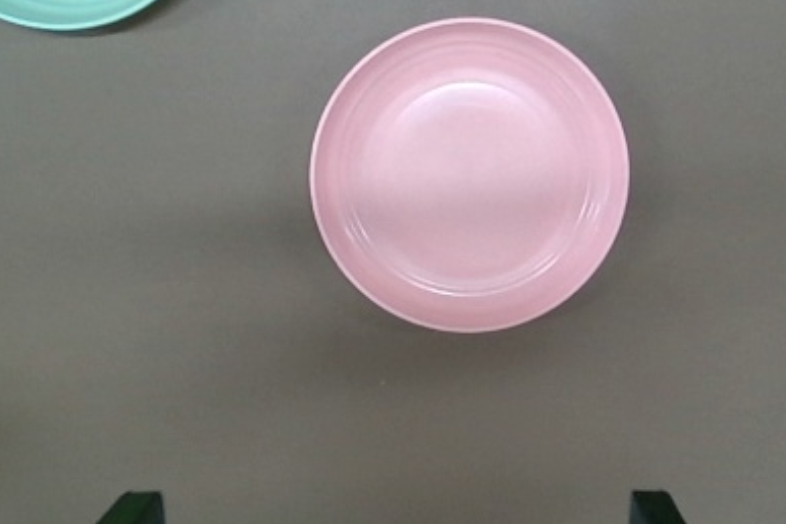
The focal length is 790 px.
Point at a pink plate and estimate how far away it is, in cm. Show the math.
Pixel: (472, 151)
Edges: (311, 175), (628, 175)
Apparent size = 628 - 311 = 317 px
Real size ≈ 19.8 cm
Distance = focal length × real size / apparent size = 790 × 19.8 / 317 = 49.3 cm
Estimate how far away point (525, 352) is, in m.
0.541
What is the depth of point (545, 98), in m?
0.499
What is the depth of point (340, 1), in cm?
49.2
